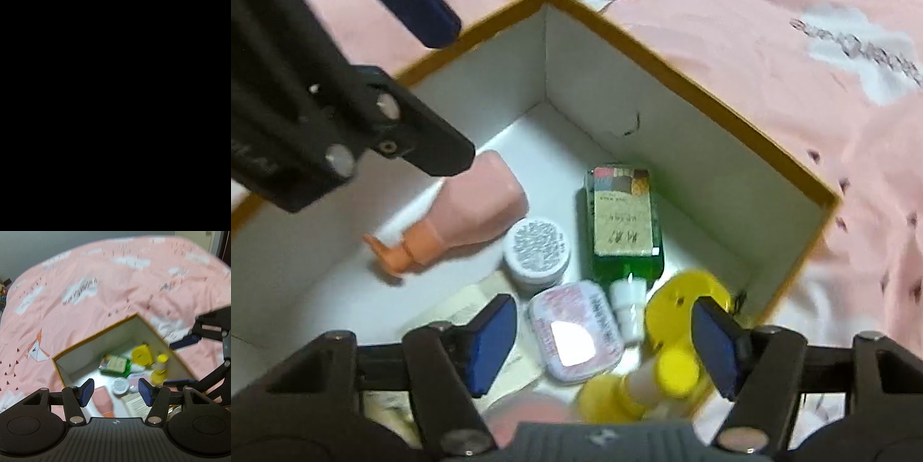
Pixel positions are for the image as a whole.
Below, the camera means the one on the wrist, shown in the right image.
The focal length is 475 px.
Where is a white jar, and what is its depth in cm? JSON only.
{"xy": [537, 250], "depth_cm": 27.7}
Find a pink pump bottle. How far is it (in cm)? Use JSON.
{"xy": [482, 204], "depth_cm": 27.7}
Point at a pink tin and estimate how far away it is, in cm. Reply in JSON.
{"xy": [572, 331], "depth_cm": 27.3}
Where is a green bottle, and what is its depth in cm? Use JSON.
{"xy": [622, 222], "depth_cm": 29.6}
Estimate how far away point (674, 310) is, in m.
0.273
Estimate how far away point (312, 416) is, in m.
0.052
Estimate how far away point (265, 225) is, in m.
0.203
